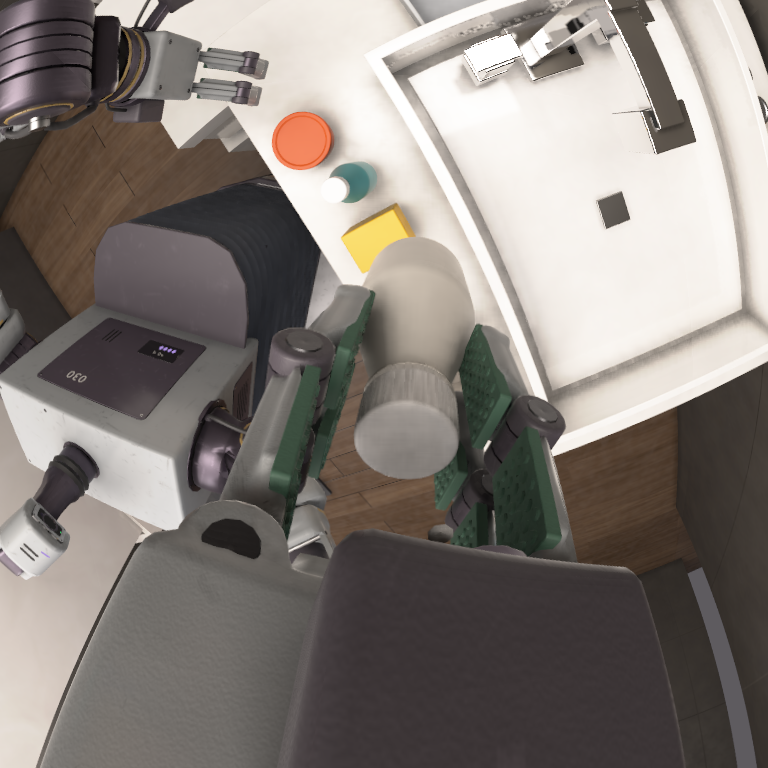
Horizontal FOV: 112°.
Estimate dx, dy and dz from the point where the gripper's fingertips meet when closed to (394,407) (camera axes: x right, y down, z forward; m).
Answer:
(-0.004, 0.004, -0.041)

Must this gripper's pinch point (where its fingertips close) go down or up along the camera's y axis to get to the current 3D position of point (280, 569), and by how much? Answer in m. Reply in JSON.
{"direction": "down", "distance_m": 0.022}

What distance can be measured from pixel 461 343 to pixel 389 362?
0.03m

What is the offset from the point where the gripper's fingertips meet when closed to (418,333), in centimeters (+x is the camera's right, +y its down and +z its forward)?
(0.4, -1.8, -1.3)

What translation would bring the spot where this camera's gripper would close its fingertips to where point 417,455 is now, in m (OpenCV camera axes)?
(0.002, 0.017, -0.033)

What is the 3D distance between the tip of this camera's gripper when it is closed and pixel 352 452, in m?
1.67

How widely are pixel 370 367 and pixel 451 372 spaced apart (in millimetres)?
26

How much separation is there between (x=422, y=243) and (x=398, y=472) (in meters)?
0.12

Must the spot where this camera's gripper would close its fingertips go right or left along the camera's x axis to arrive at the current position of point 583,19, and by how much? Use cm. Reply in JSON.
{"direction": "right", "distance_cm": 16.5}

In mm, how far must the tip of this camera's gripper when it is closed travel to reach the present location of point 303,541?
339

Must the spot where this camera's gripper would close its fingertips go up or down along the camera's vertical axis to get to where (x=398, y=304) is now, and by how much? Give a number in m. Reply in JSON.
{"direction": "up", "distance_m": 0.029}

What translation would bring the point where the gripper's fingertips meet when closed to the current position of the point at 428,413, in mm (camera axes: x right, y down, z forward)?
(4, 5, -41)

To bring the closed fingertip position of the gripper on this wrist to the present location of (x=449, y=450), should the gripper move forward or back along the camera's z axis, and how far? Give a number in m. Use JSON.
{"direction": "back", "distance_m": 0.035}

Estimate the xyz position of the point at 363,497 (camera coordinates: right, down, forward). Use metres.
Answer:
(-0.105, 0.579, 1.948)

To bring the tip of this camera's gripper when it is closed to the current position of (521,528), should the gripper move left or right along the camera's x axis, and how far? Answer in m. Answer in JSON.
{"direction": "right", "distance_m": 0.021}

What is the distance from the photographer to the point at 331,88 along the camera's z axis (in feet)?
1.32

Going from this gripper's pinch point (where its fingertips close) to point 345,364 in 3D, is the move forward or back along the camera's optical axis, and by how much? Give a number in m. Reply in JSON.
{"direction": "back", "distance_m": 0.036}

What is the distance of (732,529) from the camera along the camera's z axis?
3.420 feet

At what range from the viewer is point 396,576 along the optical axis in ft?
0.09

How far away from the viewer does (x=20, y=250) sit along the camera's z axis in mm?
1266
